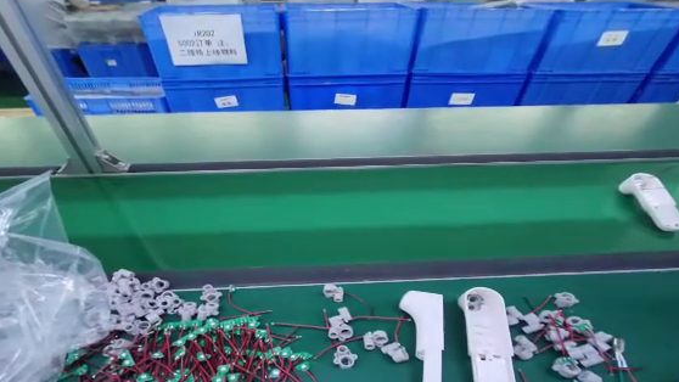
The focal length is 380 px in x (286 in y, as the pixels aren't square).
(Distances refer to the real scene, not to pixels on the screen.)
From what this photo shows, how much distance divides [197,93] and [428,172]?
55.50 inches

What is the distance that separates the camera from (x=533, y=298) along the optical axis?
0.398m

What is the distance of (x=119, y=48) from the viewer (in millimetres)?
2658

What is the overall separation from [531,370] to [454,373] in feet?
0.218

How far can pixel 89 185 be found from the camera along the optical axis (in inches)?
26.62

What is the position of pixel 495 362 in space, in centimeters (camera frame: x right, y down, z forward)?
(13.2, 19.0, 29.7)

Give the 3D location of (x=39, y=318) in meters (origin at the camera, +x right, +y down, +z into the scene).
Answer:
(-0.239, 0.131, 0.266)

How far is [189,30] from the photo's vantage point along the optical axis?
1603 mm

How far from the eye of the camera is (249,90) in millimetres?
1811

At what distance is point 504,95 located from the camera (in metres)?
2.010

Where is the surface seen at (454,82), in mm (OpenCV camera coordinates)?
(496, -601, 1939)

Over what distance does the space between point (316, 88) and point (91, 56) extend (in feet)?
5.724

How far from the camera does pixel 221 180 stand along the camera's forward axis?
669 mm

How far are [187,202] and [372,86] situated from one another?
4.587ft

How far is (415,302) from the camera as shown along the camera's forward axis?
35.4cm

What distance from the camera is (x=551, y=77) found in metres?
2.011
